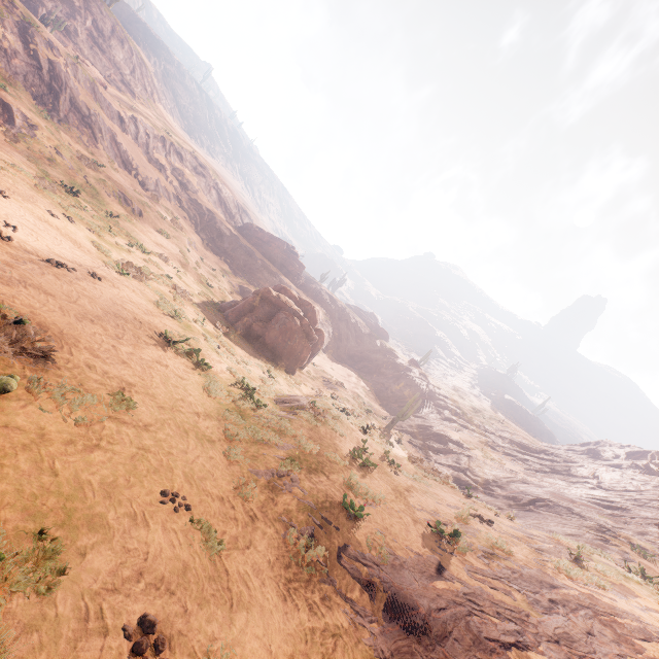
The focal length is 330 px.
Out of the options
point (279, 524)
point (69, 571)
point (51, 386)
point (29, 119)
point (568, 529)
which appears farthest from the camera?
point (29, 119)

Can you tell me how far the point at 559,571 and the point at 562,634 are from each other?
2699 mm

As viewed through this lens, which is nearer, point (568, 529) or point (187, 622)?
point (187, 622)

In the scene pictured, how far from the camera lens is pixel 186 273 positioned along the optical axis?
27.6 m

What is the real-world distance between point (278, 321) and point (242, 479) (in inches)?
666

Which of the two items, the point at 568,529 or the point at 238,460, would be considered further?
the point at 568,529

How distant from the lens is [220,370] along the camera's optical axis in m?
12.7

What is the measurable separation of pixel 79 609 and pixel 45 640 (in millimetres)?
377

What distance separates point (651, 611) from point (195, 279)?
98.5ft

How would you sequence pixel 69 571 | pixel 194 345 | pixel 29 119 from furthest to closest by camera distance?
pixel 29 119 → pixel 194 345 → pixel 69 571

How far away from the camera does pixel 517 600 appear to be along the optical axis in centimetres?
717

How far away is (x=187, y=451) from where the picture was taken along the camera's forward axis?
22.5ft

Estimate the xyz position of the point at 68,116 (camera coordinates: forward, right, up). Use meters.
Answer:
(29.05, -23.01, 18.74)

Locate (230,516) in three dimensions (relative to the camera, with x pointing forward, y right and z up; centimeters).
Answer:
(615, -186, -349)

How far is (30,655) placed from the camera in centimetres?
280

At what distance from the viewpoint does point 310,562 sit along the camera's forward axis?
250 inches

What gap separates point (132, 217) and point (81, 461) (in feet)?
88.8

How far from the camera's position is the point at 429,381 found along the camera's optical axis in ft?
175

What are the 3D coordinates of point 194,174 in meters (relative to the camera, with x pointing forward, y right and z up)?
(51.94, -21.34, 24.43)

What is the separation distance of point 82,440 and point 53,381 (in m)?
1.34

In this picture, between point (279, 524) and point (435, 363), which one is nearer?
point (279, 524)

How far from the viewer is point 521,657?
5840 millimetres

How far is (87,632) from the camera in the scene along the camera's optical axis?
3.22m
